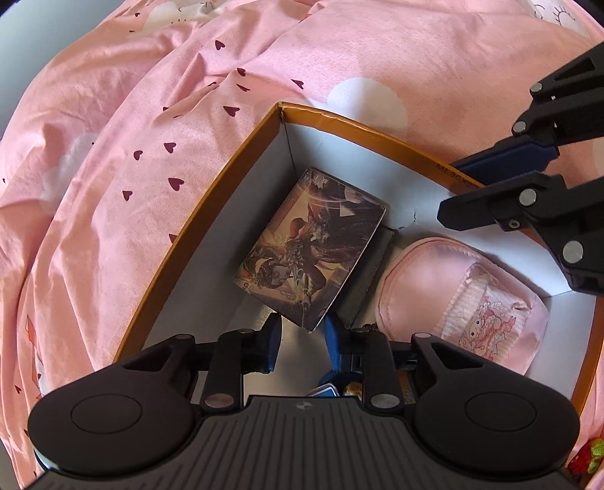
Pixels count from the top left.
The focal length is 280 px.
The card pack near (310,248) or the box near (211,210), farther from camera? That's the card pack.
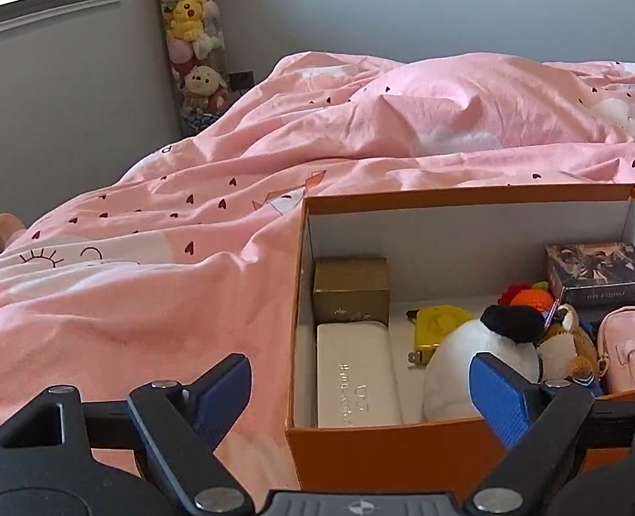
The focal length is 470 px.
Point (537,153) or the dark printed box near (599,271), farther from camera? That's point (537,153).
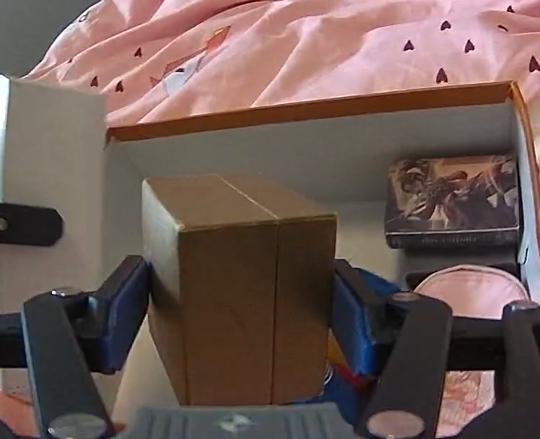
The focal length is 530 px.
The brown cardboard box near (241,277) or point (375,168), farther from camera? That's point (375,168).
